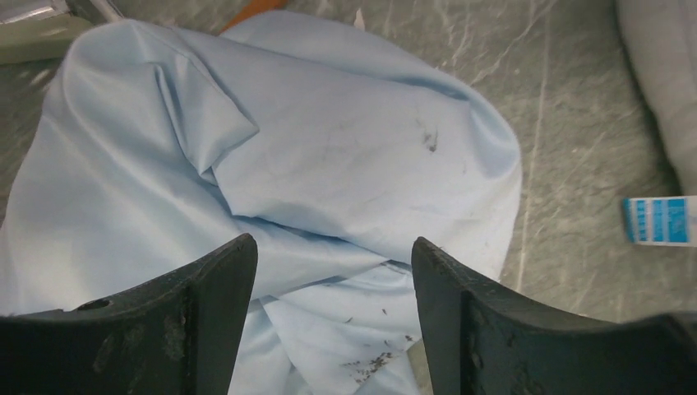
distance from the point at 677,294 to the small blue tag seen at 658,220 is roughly 11.3 centimeters
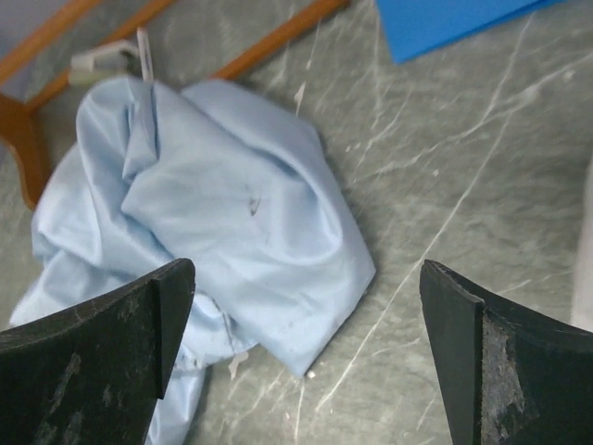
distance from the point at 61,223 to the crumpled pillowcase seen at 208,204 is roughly 20.8 centimeters
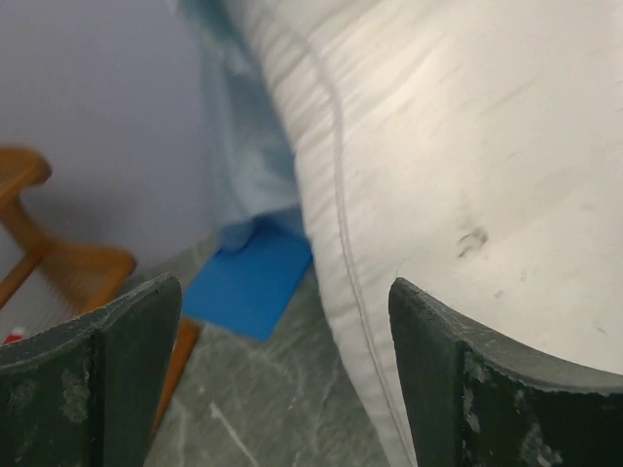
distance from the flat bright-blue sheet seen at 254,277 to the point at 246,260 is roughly 4.0 centimeters
